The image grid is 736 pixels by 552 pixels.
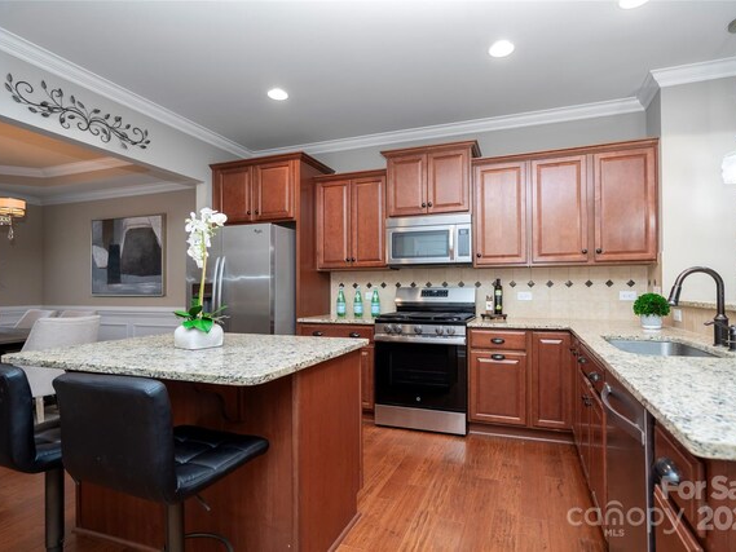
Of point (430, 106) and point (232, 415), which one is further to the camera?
point (430, 106)

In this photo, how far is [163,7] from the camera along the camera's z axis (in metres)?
2.09

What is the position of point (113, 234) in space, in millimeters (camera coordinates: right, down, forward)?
(-3523, -574, 5403)

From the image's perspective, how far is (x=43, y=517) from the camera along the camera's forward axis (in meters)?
2.05

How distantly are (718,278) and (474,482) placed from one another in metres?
1.66

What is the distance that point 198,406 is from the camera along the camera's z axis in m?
1.68

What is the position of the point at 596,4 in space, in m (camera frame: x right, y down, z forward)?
(1.24, -1.47, 2.01)

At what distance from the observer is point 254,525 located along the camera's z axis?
5.03ft

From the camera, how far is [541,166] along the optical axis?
120 inches

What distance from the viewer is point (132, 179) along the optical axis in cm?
504

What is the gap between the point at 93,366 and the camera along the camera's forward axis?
1383 mm

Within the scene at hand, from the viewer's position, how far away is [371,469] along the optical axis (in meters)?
2.45

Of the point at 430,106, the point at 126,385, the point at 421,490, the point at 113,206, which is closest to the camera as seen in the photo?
the point at 126,385

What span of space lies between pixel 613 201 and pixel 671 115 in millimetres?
680

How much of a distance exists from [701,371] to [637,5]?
198 cm

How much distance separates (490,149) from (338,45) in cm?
175

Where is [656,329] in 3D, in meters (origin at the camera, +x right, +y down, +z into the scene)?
(1.88, 0.34, 2.39)

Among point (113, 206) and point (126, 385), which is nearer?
point (126, 385)

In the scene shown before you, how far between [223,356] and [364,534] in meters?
1.11

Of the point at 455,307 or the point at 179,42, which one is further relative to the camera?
the point at 455,307

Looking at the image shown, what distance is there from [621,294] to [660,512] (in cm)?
258

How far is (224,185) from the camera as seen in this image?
12.6 feet

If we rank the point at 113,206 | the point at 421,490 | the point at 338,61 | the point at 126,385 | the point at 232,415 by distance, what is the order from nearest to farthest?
1. the point at 126,385
2. the point at 232,415
3. the point at 421,490
4. the point at 338,61
5. the point at 113,206
